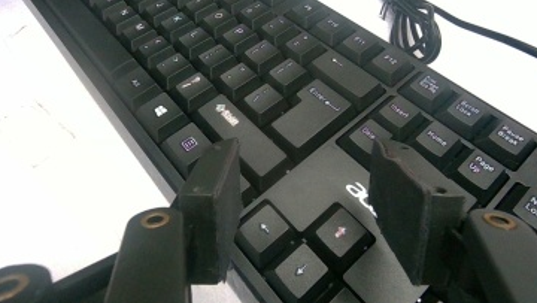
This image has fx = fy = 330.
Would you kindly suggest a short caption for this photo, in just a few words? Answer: Gripper over a black keyboard
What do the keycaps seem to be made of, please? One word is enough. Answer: Plastic
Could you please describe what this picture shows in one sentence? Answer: A black computer keyboard lies on a white surface with a coiled dark cable behind it, seen between the two dark fingers of a gripper.
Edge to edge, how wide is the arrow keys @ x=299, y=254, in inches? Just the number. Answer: 0.6
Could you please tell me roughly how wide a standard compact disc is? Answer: A standard compact disc is about 12 centimetres in diameter.
